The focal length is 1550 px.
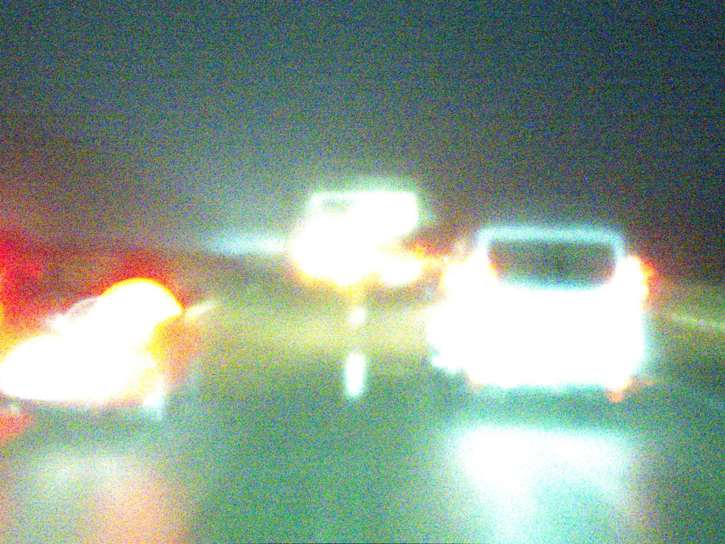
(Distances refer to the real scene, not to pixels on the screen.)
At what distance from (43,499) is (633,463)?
5208 millimetres

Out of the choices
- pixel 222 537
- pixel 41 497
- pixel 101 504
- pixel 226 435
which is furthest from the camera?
pixel 226 435

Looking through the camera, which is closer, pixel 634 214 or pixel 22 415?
pixel 22 415

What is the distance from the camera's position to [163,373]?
10.7 metres

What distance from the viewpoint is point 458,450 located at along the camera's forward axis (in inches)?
487

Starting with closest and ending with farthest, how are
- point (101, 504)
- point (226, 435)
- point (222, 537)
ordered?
point (222, 537), point (101, 504), point (226, 435)

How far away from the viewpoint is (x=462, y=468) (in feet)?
36.7

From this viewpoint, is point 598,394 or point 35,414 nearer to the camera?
point 35,414

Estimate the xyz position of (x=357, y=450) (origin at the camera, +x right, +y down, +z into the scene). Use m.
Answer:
(-0.04, 1.37, 12.01)

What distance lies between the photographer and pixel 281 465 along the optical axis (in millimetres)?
11070

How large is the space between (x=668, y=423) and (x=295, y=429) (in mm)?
3194

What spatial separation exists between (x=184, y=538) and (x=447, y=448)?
454 centimetres

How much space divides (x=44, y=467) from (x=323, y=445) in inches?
100.0

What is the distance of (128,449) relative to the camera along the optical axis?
10.8 metres

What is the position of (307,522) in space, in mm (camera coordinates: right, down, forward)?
(-306, 1398, 8712)

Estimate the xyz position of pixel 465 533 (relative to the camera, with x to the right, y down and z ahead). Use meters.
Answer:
(0.56, 1.43, 8.53)

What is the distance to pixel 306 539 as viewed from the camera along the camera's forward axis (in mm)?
8264

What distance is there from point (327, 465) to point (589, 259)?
3.49 metres

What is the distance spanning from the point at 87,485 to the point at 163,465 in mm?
822

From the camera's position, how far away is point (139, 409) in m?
10.8

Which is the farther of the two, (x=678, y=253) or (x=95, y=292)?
(x=678, y=253)

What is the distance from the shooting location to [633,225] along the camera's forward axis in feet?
44.2

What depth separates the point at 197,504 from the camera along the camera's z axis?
30.7ft
